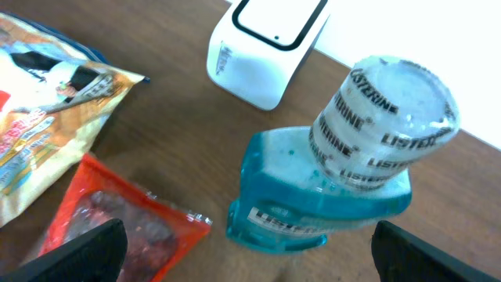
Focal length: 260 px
Assuming they are the same real size, which would fill more of this camera's frame, the small blue Listerine mouthwash bottle @ <326, 182> or the white barcode scanner?
[A] the small blue Listerine mouthwash bottle
[B] the white barcode scanner
Answer: [A]
In image coordinates where y increases downward, which object has the bigger y value: the small blue Listerine mouthwash bottle @ <326, 182> or the white barcode scanner?
[A] the small blue Listerine mouthwash bottle
[B] the white barcode scanner
Answer: [A]
If you ran a tape measure from the lens to each object, which of the white barcode scanner or the small blue Listerine mouthwash bottle @ <326, 182> would give the larger reading?
[A] the small blue Listerine mouthwash bottle
[B] the white barcode scanner
Answer: [B]
